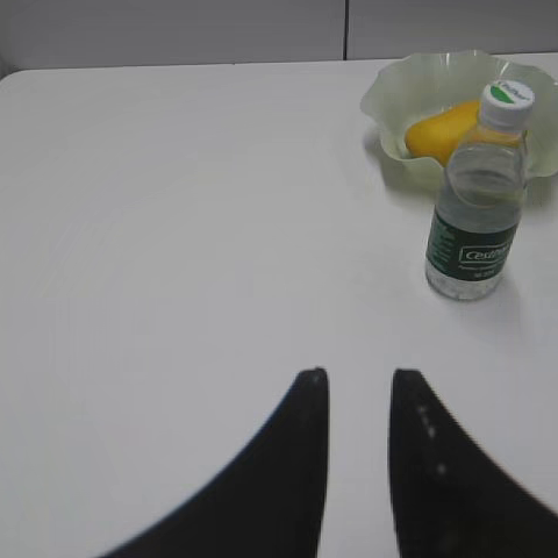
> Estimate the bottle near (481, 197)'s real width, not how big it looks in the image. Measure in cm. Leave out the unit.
5.5
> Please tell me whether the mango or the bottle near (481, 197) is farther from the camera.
mango
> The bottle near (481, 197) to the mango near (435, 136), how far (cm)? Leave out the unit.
17.0
